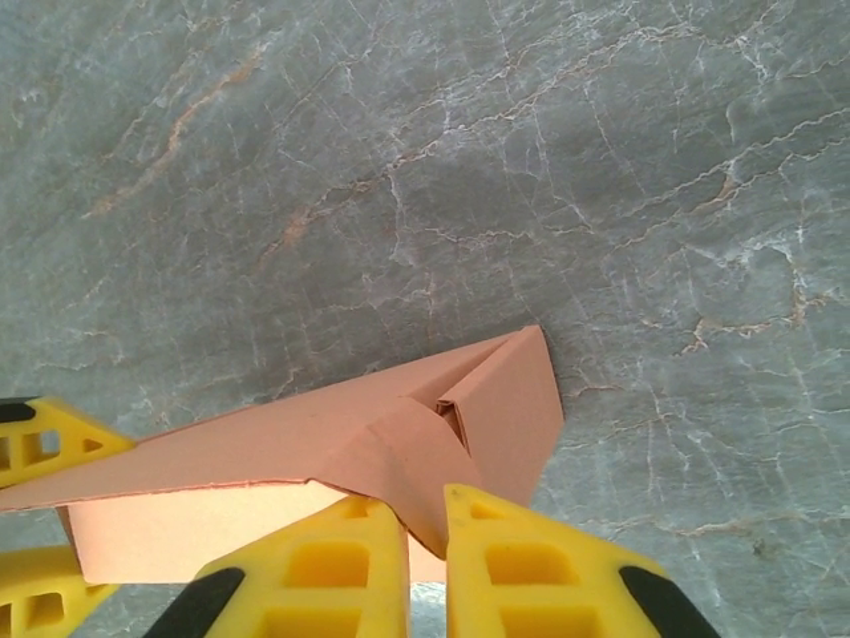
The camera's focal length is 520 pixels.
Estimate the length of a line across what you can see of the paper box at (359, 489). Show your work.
True size: about 16.8 cm
Edge pixels: (83, 568), (558, 433)
Size in pixels = sqrt((558 - 83)^2 + (568 - 433)^2) = 494 px
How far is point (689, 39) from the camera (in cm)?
18.9
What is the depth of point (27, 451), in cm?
16.9
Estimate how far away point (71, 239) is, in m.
0.356
